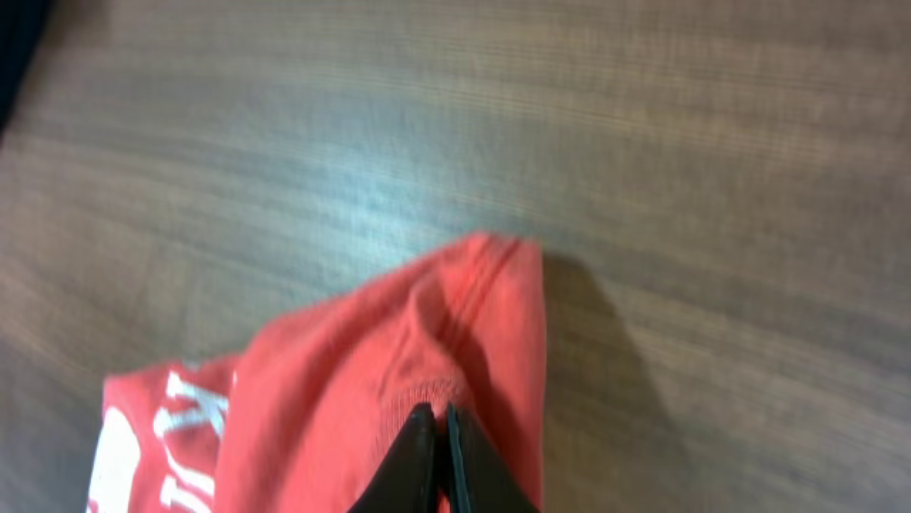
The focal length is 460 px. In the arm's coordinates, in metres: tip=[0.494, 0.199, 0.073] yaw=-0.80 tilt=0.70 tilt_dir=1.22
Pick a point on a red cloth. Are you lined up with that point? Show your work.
Red cloth: at (315, 389)
Where the gripper would land if lowered straight down: (528, 389)
Error right in the image ≈ -0.070 m
Error up in the image ≈ 0.000 m
Image right, in the arm's axes = (cos(yaw), sin(yaw)) = (cos(-0.80), sin(-0.80)) = (0.697, -0.717)
Image up, in the arm's axes = (-sin(yaw), cos(yaw)) = (0.717, 0.697)
Move = error right × image right + error up × image up = -0.070 × (0.697, -0.717) + 0.000 × (0.717, 0.697) = (-0.049, 0.050) m
Goal = tip + move = (0.494, 0.199) + (-0.049, 0.050) = (0.445, 0.249) m
Distance to move = √((-0.049)² + 0.050²) = 0.070 m
Lined up (within 0.02 m)? 0.070 ≥ 0.02, so no
